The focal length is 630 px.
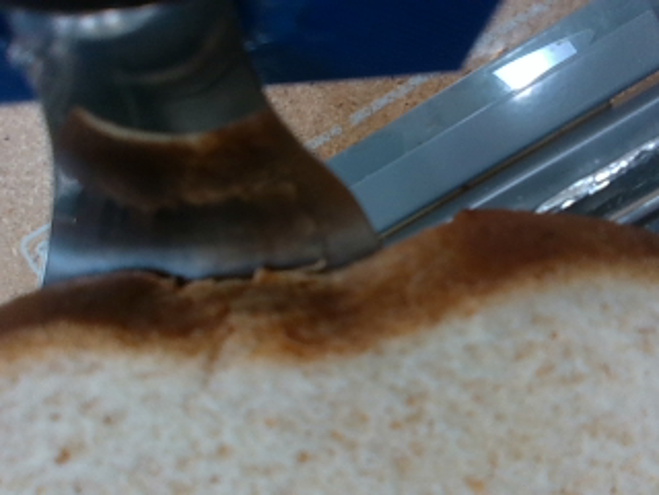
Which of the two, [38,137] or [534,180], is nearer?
[534,180]

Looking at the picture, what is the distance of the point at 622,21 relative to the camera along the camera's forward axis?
0.508ft

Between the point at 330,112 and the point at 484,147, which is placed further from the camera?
the point at 330,112

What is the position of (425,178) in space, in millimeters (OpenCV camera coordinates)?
(21, -17, 157)

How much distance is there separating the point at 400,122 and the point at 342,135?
0.200ft

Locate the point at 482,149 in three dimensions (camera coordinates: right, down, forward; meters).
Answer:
(0.036, -0.024, 0.156)

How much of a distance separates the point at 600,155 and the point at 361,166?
5.6 cm

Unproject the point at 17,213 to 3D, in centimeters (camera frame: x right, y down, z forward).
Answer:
(-11.2, -1.1, 22.2)

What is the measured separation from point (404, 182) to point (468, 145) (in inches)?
0.72

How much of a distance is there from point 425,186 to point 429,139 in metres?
0.01

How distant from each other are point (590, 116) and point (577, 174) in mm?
19

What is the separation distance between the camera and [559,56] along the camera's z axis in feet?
0.51

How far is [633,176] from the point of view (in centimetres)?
14.3

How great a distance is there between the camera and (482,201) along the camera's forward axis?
0.15m

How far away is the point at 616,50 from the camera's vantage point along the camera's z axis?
0.15 meters

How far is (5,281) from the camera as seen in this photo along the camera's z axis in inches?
8.89

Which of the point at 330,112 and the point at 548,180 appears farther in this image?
the point at 330,112

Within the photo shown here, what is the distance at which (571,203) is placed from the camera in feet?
0.47

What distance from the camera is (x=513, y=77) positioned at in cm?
15.7

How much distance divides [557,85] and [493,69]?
0.052 ft

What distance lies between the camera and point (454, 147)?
15.7cm
